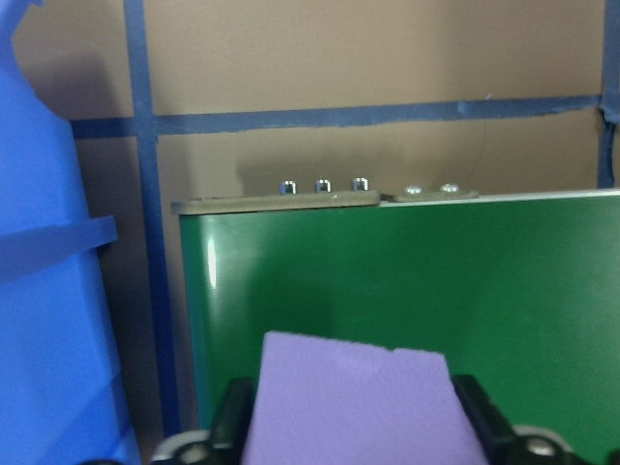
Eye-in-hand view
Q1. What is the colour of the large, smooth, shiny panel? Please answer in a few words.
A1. Dark green.

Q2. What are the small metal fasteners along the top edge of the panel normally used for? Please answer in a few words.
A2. Holding parts together.

Q3. What's the range from the camera to the purple block at (356, 406)? Tell me briefly.
A3. 126 mm, roughly.

Q4. what is distance between the spot at (375, 319) and the purple block at (356, 406)
Answer in a sentence.
A4. They're about 59 mm apart.

Q5. Depth estimate for the spot at (131, 317), please. Answer in a sentence.
A5. I'd estimate 256 mm.

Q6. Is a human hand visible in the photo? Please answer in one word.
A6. No

